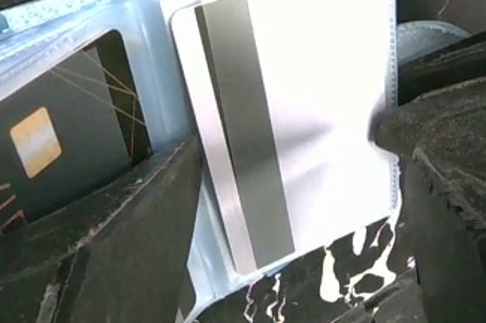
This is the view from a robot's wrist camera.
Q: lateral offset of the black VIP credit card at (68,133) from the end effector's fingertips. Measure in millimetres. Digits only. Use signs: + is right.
-47
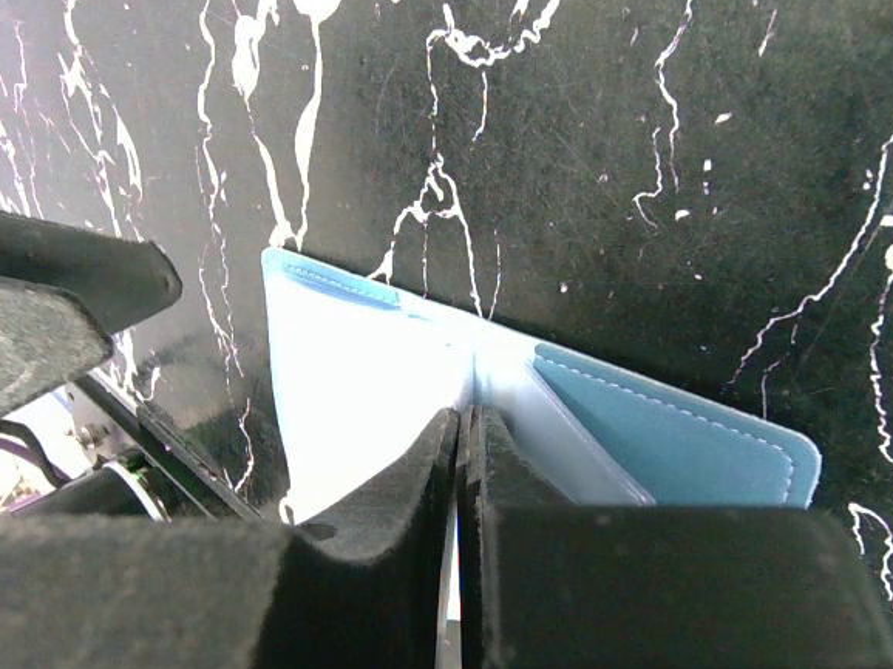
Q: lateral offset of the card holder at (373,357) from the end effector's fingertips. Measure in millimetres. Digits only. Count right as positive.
-24
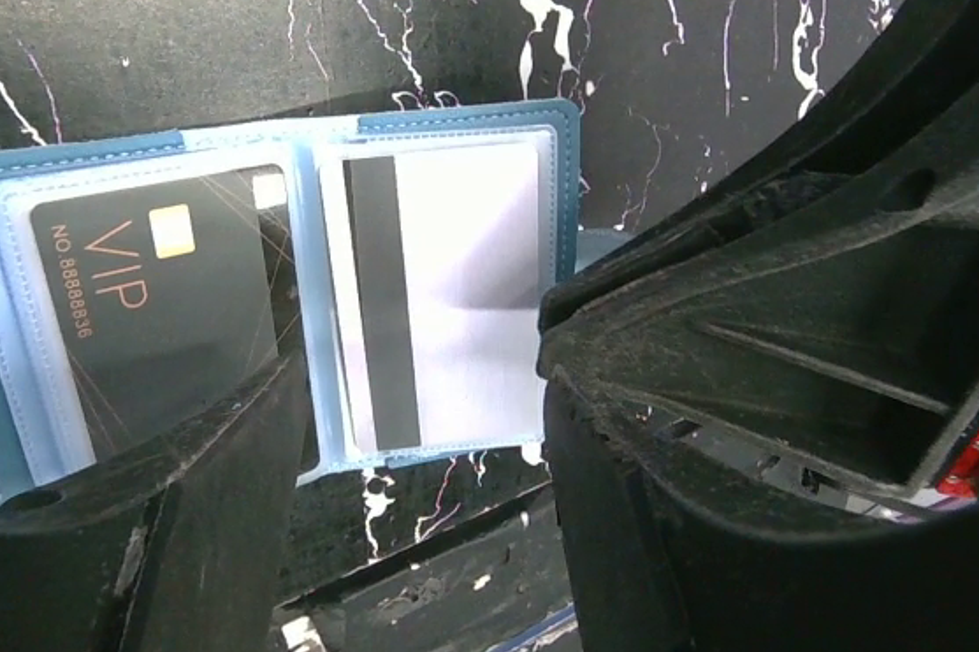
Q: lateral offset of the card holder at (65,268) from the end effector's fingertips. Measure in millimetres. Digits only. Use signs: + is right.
-73
